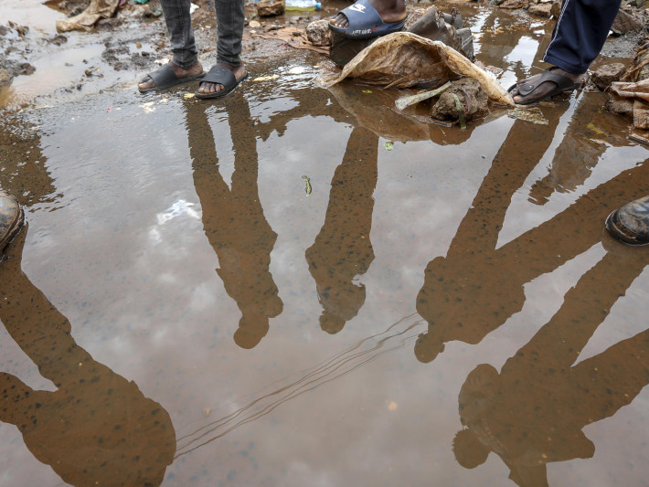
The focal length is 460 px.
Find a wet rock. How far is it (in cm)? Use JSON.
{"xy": [465, 99], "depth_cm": 135.4}
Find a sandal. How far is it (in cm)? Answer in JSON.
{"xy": [539, 80], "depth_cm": 147.2}
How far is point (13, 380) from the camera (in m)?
0.82
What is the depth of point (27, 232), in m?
1.07
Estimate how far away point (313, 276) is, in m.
0.94
